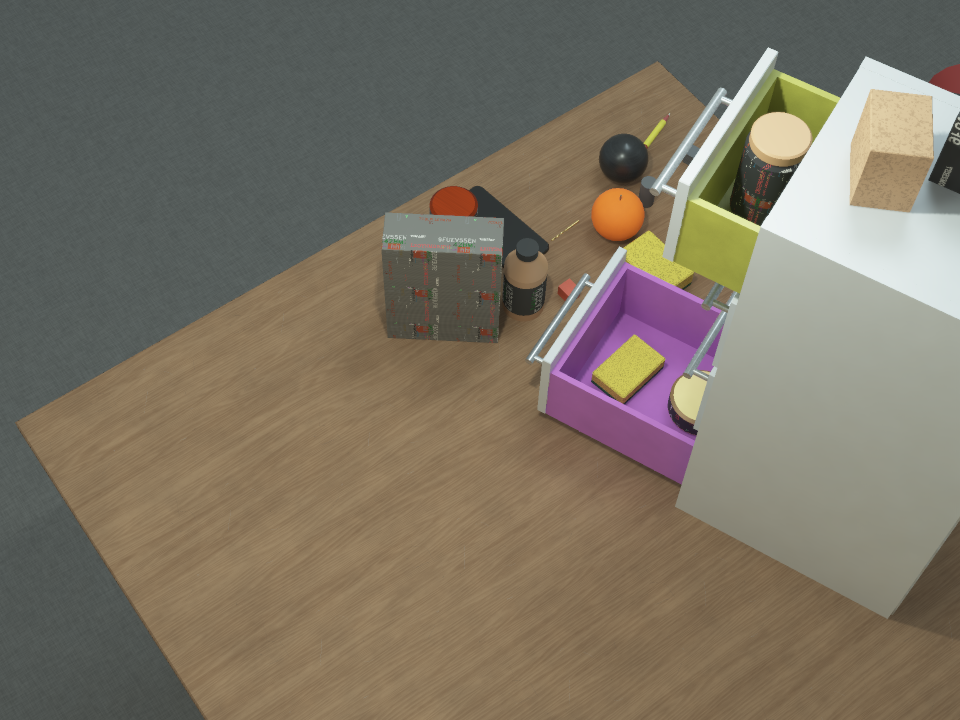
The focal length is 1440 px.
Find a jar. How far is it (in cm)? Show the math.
Pixel: (768, 164)
Opposite edges: (742, 153), (790, 177)
Apparent span = sqrt((790 - 742)^2 + (177 - 153)^2) = 54 px
Physical span ≈ 5.4 cm
Distance from the camera = focal length * physical span / apparent span = 1440 * 5.4 / 54 = 144.0 cm
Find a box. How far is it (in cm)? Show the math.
Pixel: (442, 276)
Opposite edges: (383, 274), (500, 280)
Apparent span = sqrt((500 - 383)^2 + (280 - 274)^2) = 117 px
Physical span ≈ 15.1 cm
Distance from the camera = focal length * physical span / apparent span = 1440 * 15.1 / 117 = 185.8 cm
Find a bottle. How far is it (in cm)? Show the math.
Pixel: (524, 281)
Opposite edges: (503, 278), (546, 281)
Apparent span = sqrt((546 - 503)^2 + (281 - 278)^2) = 43 px
Physical span ≈ 5.8 cm
Distance from the camera = focal length * physical span / apparent span = 1440 * 5.8 / 43 = 194.2 cm
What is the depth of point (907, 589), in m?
1.710
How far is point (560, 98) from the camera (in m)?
3.419
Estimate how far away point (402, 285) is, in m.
1.879
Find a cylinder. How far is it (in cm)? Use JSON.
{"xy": [644, 191], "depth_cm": 208.6}
